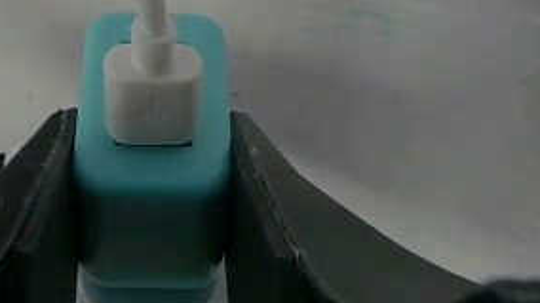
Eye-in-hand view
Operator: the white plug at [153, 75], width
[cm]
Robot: 1.5
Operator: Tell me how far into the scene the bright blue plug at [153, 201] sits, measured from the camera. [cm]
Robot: 10.6
